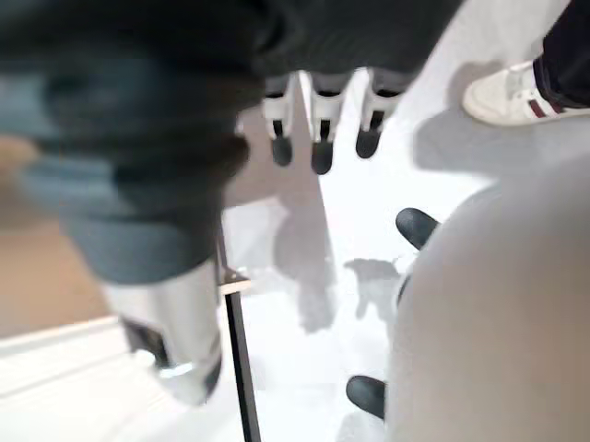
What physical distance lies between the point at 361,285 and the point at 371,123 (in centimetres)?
51.6

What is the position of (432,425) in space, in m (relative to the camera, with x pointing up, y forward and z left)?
(-0.080, 0.122, -0.063)

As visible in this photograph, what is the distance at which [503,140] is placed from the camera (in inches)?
20.81

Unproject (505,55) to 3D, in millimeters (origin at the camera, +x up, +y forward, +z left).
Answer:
(332, 534, -415)

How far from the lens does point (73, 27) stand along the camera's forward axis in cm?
4.4

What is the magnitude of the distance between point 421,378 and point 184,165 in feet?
0.460

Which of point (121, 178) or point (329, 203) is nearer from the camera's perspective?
point (121, 178)

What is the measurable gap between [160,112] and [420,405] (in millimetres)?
151

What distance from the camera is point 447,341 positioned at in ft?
0.445

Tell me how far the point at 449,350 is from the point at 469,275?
3.9 centimetres

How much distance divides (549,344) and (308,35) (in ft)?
0.467

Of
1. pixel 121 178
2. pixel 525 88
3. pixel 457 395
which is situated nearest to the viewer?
pixel 121 178

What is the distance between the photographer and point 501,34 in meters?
0.538

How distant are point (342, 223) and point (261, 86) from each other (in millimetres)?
580

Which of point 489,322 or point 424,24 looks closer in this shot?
point 424,24

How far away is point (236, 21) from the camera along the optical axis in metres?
0.052

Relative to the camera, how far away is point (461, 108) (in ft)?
1.798

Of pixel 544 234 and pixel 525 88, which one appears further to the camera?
pixel 525 88

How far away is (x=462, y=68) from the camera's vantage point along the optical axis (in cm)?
55.0

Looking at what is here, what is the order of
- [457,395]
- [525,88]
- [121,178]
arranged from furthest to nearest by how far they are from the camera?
[525,88]
[457,395]
[121,178]

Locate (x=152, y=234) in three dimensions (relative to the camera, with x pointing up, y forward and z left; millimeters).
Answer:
(0, 64, 28)

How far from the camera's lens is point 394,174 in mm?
591

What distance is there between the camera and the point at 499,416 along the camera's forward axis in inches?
4.27
